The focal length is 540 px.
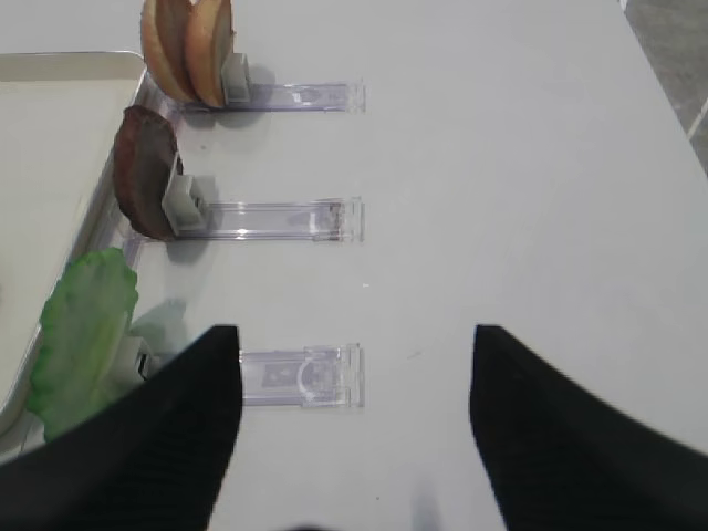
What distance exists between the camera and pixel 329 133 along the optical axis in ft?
1.554

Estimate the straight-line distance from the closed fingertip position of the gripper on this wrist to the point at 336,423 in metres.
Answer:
0.214

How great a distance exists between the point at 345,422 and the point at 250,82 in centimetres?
32.5

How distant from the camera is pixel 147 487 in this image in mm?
71

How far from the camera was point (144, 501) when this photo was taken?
70mm

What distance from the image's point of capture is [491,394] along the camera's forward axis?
0.106 m

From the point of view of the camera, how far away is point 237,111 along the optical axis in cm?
49.4

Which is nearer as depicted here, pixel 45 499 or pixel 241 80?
pixel 45 499

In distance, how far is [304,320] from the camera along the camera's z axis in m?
0.364

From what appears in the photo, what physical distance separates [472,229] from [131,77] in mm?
356

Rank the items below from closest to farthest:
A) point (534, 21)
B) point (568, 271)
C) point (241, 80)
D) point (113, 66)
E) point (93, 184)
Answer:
point (568, 271), point (93, 184), point (241, 80), point (113, 66), point (534, 21)

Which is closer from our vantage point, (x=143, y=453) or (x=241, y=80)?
(x=143, y=453)

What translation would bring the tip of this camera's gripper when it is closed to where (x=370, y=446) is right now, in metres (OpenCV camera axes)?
(0.008, 0.089, 0.191)

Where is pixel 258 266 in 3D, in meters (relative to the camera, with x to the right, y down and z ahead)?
(-0.072, 0.013, 0.391)

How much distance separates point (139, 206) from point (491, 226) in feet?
0.810

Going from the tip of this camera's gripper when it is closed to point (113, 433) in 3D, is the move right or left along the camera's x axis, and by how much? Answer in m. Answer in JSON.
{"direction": "left", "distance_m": 0.033}

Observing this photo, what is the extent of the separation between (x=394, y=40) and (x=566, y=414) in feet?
1.733

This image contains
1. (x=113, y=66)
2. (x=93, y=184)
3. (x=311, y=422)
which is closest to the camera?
(x=311, y=422)

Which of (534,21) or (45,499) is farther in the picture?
(534,21)

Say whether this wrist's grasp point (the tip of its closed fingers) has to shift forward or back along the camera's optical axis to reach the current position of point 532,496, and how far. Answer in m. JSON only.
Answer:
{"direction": "back", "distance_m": 0.035}

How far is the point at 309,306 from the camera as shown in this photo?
36.9 centimetres

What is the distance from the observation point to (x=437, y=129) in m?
0.471

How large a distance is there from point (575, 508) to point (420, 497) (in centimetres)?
24.8

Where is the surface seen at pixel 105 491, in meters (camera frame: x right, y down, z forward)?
(-0.028, 0.027, 0.060)

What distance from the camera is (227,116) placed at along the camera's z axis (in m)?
0.491

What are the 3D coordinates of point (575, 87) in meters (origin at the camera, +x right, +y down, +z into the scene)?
(0.201, -0.148, 0.500)

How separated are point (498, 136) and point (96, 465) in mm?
444
